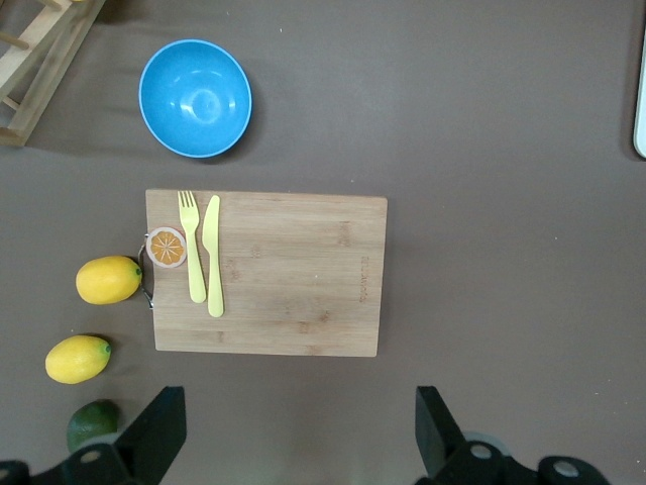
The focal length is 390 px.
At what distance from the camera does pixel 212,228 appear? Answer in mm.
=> About 537 mm
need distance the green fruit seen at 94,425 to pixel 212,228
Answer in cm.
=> About 33.4 cm
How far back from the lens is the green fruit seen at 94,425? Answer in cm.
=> About 55.8 cm
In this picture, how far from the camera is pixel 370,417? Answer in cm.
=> About 61.6 cm
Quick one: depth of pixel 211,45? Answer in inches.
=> About 18.1 in
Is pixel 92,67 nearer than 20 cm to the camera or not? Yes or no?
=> No
